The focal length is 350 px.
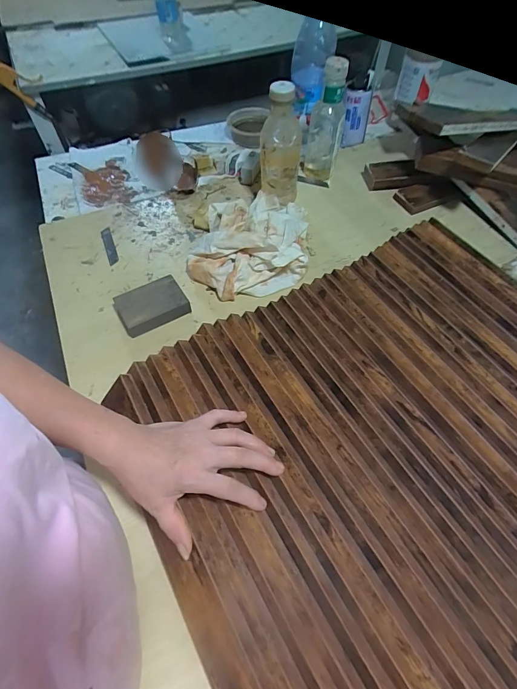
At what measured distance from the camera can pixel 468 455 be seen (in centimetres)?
39.8

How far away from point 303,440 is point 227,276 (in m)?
0.284

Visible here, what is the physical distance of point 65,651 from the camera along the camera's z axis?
0.210m

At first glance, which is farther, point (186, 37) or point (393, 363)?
point (186, 37)

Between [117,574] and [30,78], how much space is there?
134.0cm

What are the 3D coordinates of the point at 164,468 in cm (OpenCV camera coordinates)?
(-9.1, 11.9, 33.8)

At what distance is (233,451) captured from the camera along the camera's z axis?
364 mm

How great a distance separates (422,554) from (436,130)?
2.075 feet

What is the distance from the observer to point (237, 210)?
621 mm

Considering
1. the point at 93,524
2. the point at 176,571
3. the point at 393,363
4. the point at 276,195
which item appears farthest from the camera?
the point at 276,195

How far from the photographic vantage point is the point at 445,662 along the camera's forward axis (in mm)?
303

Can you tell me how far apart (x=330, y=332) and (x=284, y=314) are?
2.73 inches

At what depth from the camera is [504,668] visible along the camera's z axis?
302 millimetres

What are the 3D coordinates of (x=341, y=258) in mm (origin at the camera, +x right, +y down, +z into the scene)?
(149, -156, 635)

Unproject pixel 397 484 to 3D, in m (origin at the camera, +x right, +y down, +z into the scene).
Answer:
(0.150, 0.152, 0.381)

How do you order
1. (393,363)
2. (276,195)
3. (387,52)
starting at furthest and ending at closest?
1. (387,52)
2. (276,195)
3. (393,363)

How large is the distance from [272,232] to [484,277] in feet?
1.117

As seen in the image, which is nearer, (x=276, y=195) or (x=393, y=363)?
(x=393, y=363)

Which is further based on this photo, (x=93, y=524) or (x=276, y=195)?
(x=276, y=195)

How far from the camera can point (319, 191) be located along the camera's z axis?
2.415 ft

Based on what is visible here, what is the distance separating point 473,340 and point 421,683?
37.9 cm

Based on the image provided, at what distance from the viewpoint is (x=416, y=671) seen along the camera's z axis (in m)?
0.299

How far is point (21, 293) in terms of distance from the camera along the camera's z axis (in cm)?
176.7
